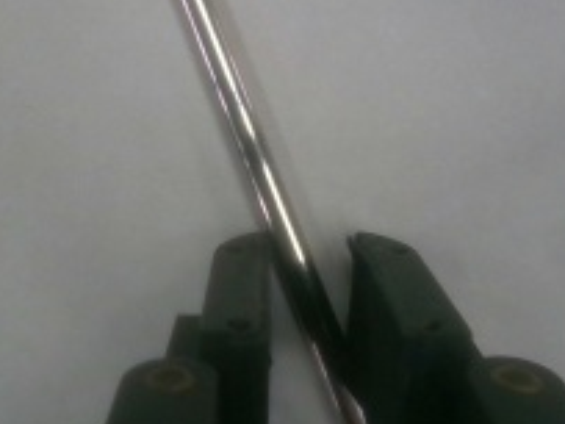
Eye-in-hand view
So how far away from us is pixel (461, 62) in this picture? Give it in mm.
Close to 109 millimetres.

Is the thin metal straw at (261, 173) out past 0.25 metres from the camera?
no

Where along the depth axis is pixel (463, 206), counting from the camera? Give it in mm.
Depth: 111 millimetres.

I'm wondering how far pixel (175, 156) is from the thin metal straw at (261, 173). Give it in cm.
It comes to 1.6 centimetres.

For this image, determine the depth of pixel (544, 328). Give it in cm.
Pixel (544, 328) sits about 11.3 centimetres away.

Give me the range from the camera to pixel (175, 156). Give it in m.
Approximately 0.107 metres.

